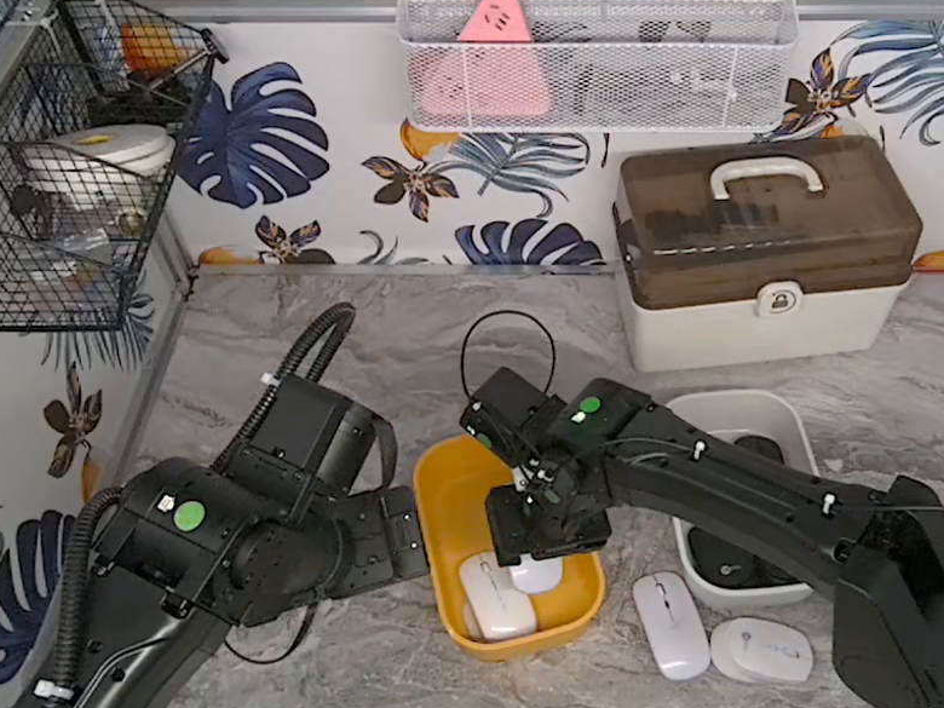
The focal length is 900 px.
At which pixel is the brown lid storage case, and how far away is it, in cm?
(799, 245), 96.8 cm
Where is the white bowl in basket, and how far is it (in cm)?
(145, 150), 83.7 cm
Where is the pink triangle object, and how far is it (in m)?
(494, 74), 0.887 m
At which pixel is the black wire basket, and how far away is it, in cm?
(44, 185), 82.1 cm
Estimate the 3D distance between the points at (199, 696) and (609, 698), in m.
0.40
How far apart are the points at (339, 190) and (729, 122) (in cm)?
52.2
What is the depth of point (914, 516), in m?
0.54
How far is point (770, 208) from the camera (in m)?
0.99
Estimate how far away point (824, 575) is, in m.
0.54
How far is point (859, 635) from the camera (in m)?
0.53
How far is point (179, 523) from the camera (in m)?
0.46
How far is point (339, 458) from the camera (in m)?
0.54
